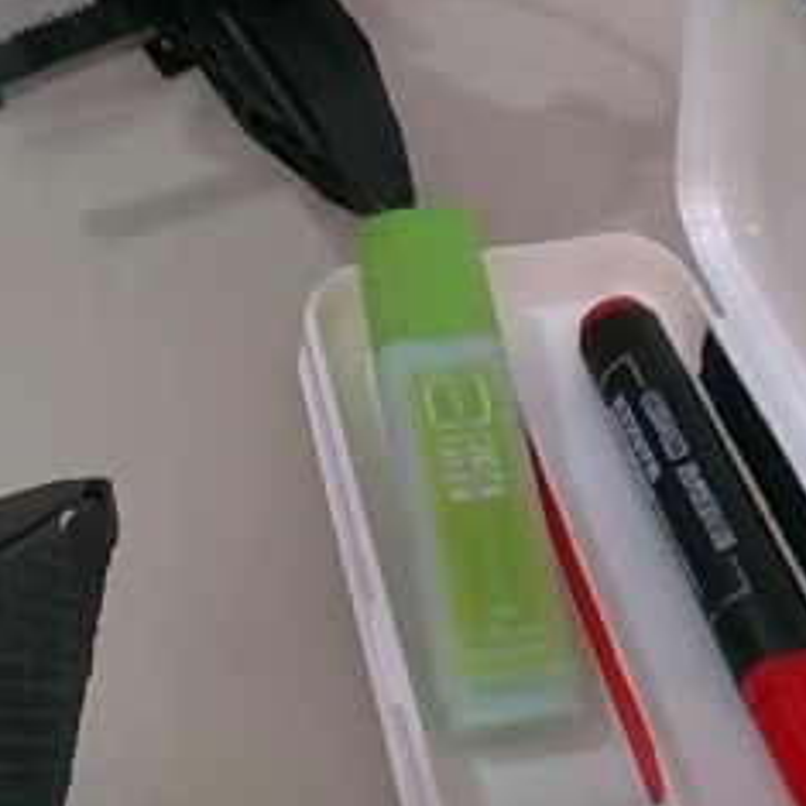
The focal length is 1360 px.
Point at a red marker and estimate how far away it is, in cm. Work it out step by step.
Location: (790, 677)
Opposite edges: (698, 602), (784, 559)
Apparent size = √((784 - 698)² + (602 - 559)²) = 96 px
Physical size ≈ 1.8 cm
Distance = focal length · physical size / apparent size = 1360 · 1.8 / 96 = 25.5 cm
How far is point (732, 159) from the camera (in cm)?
29.9
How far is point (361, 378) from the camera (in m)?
0.302
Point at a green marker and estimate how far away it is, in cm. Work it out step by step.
Location: (478, 547)
Opposite edges: (398, 482), (526, 458)
Apparent size = √((526 - 398)² + (482 - 458)²) = 130 px
Physical size ≈ 2.5 cm
Distance = focal length · physical size / apparent size = 1360 · 2.5 / 130 = 26.2 cm
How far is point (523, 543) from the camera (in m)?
0.249
